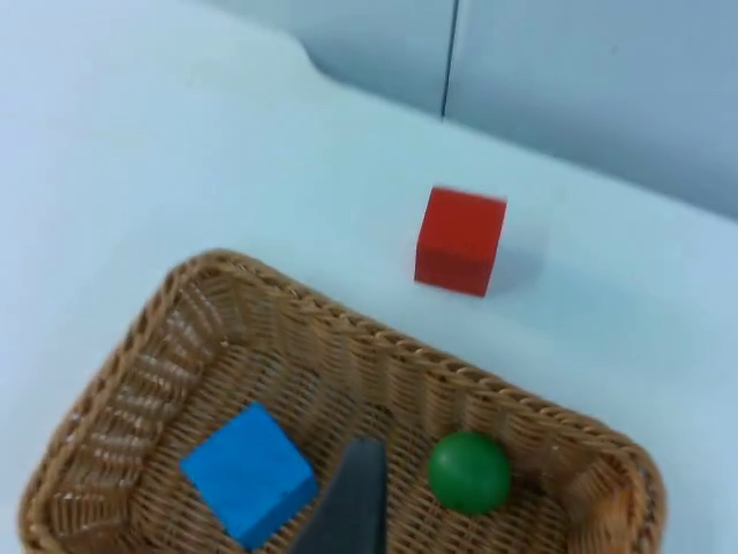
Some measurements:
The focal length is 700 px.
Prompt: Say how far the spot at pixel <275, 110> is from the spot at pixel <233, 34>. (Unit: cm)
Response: 9

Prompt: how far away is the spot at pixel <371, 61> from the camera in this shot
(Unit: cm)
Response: 57

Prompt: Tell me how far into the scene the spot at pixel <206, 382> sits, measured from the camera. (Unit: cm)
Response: 43

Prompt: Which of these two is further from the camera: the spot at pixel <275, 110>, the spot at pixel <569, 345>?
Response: spot at pixel <275, 110>

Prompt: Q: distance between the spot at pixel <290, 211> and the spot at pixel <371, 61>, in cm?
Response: 15

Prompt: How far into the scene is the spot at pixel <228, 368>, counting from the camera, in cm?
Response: 43

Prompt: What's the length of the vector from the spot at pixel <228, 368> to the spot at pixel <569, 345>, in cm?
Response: 22

